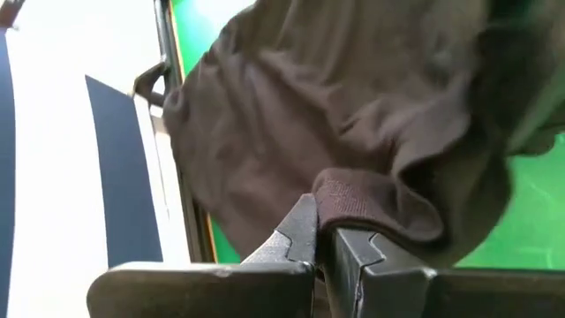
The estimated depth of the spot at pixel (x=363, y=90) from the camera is 24.5 cm.
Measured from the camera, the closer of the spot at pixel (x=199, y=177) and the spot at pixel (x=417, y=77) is the spot at pixel (x=417, y=77).
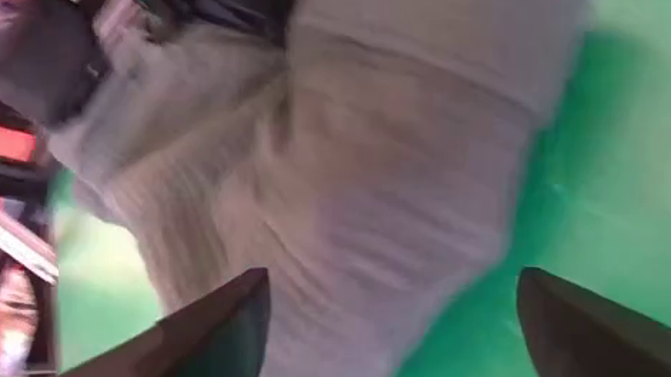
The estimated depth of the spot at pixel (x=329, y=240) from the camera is 13.2 cm.
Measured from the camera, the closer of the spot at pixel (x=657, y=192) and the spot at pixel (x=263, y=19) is the spot at pixel (x=657, y=192).
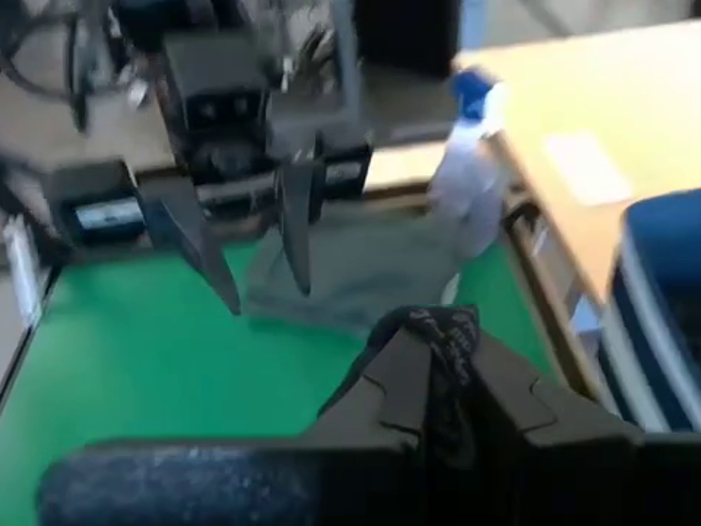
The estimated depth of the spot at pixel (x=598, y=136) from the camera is 87.1 cm.
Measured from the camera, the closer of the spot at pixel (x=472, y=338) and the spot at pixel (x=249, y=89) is the spot at pixel (x=472, y=338).
